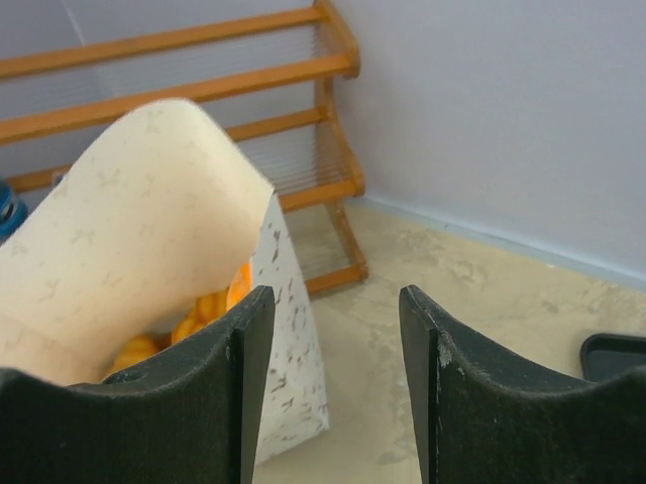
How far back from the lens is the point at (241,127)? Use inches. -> 21.4 inches.
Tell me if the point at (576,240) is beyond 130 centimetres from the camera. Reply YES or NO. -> NO.
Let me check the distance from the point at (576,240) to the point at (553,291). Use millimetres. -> 81 millimetres.
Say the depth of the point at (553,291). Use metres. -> 0.601 metres.
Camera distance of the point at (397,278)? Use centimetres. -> 61.3 centimetres.
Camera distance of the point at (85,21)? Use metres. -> 0.609 metres.
